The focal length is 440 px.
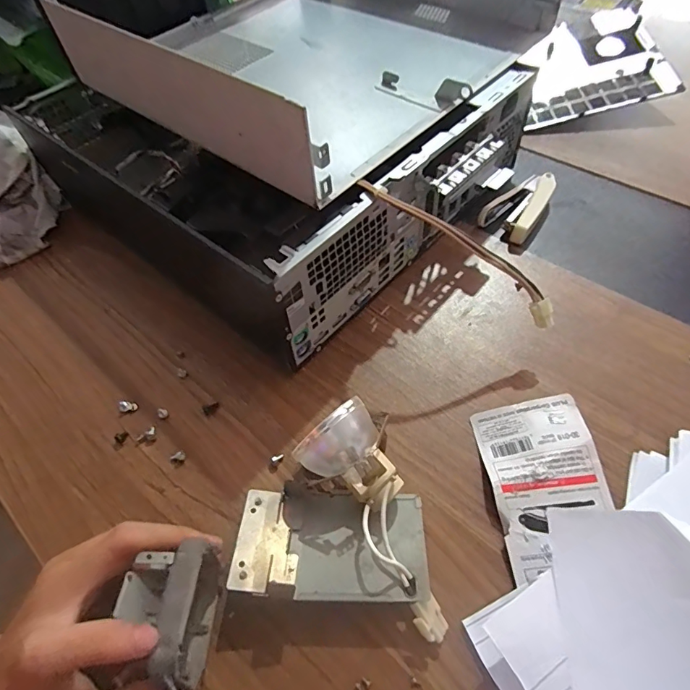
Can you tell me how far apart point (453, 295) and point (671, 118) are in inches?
14.75

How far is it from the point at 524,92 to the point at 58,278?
46.8 centimetres

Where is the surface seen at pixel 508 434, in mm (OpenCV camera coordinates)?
(110, 60, 301)

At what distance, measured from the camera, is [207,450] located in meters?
0.32

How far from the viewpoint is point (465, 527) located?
0.27 meters

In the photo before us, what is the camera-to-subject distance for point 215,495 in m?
0.30

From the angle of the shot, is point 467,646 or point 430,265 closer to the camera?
point 467,646

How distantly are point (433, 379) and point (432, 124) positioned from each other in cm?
20.3

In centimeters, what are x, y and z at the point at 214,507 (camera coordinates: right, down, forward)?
(-8.5, 10.6, 29.1)

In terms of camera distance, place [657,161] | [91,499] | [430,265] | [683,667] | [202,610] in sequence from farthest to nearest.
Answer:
[657,161] → [430,265] → [91,499] → [202,610] → [683,667]

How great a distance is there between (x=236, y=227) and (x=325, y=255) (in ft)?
0.29

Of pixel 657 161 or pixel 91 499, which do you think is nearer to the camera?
pixel 91 499

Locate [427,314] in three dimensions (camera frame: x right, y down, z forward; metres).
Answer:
(0.069, -0.025, 0.374)

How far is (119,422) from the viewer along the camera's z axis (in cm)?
33.2

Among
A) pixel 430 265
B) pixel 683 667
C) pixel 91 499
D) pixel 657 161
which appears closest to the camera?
pixel 683 667

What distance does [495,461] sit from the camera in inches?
11.42

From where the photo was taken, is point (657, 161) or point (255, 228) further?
point (657, 161)

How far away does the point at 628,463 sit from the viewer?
29.0 cm

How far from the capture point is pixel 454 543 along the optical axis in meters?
0.27

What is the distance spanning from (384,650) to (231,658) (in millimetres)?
84

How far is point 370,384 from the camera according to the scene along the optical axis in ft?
1.10

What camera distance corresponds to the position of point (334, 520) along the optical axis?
0.28m
